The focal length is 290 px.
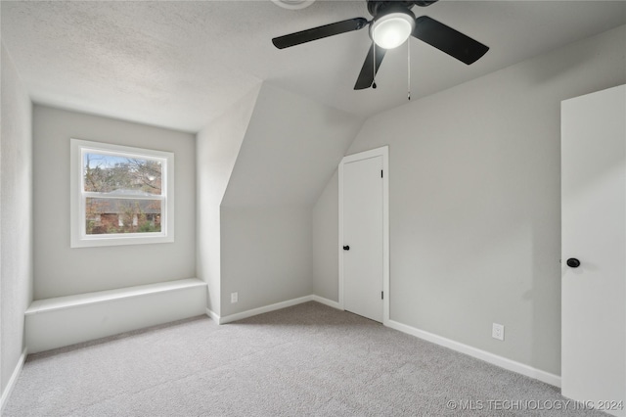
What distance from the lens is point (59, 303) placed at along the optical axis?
115 inches

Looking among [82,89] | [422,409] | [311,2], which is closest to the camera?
[311,2]

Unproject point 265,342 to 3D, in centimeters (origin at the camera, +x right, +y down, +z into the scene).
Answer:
(-47, 134, 291)

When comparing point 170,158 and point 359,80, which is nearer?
point 359,80

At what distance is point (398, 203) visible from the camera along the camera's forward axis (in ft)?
10.5

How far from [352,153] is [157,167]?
260 centimetres

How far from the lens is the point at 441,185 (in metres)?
2.83

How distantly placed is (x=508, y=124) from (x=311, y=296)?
318 cm

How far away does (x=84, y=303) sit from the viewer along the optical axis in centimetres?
293

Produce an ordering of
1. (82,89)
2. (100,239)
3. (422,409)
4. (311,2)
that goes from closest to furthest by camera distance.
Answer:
(311,2), (422,409), (82,89), (100,239)

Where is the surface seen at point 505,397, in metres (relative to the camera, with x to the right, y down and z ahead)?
(1.32, 1.30, 1.99)

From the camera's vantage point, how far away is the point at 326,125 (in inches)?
132

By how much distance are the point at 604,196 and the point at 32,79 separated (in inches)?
175

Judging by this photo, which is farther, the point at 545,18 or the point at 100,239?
the point at 100,239

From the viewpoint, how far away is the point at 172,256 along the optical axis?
394cm

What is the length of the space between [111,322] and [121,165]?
1847 mm

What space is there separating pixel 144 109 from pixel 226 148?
97 cm

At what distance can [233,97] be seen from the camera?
295 cm

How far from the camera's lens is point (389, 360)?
251 cm

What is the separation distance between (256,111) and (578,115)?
2.51 meters

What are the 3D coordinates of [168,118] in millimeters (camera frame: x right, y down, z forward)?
(-1742, -1081, 3516)

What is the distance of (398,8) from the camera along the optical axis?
134cm

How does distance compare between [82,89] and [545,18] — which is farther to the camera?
[82,89]
